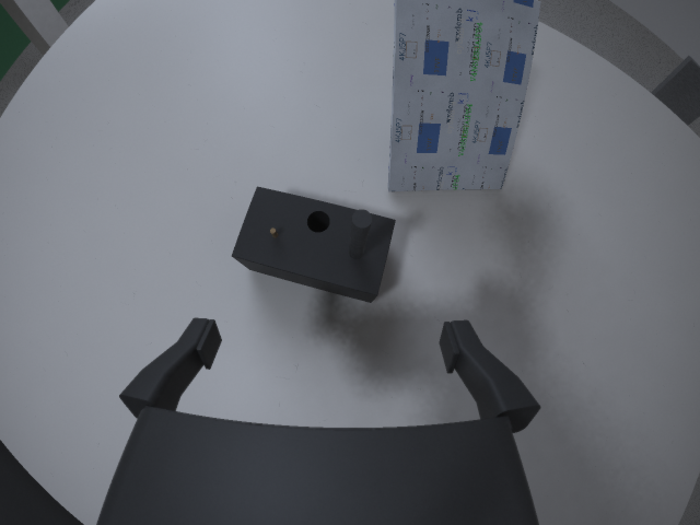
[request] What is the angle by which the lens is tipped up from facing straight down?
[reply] ~13°
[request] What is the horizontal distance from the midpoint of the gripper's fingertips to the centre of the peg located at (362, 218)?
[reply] ~2.3 inches
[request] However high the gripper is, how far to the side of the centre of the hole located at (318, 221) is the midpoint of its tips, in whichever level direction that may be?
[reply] ~3.2 inches
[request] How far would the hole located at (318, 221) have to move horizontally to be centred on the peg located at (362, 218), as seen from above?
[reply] ~1.4 inches
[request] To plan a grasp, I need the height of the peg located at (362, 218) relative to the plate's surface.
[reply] ~2.6 inches
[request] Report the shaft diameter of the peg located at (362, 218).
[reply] ~0.4 inches
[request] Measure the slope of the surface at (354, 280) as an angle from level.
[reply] ~0°
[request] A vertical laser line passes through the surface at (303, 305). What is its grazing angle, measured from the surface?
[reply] ~90°
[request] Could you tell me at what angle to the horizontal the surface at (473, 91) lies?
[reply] ~59°
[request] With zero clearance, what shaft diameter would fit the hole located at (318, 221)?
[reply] ~0.7 inches
